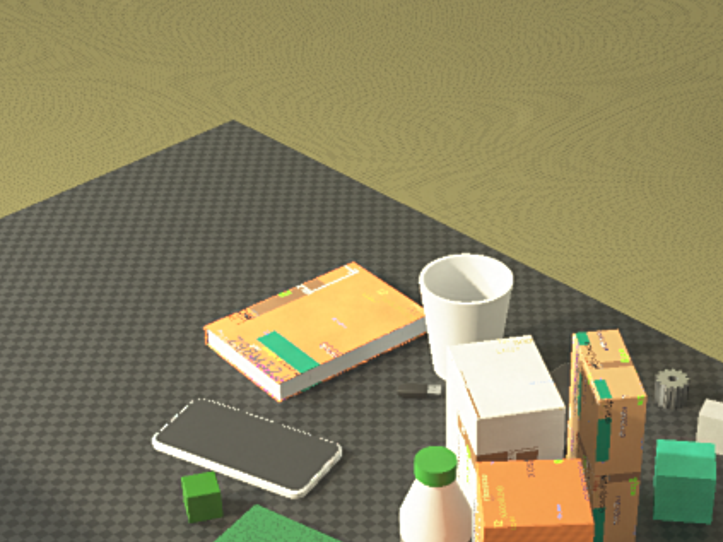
The z-distance from the camera to the block at (x=202, y=496) is 1.31 m.
The z-distance from the camera to the phone at (x=248, y=448) is 1.39 m.
The z-distance from the camera to the spot at (x=397, y=286) is 1.61 m.
The z-distance from the camera to the spot at (x=33, y=368) is 1.51 m.
The z-distance from the camera to the spot at (x=416, y=260) is 1.65 m.
